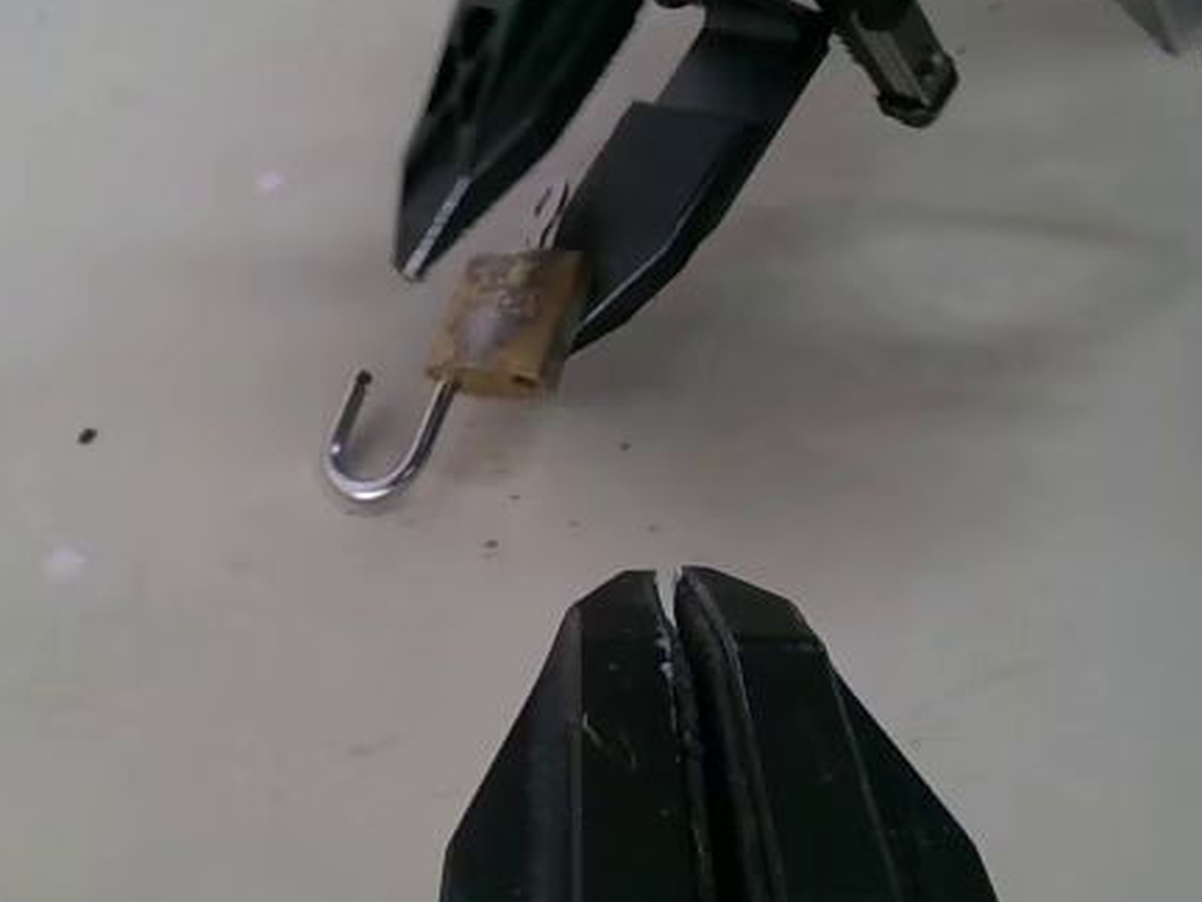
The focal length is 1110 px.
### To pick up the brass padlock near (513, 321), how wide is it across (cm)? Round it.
2 cm

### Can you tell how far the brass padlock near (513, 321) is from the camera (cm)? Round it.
17 cm

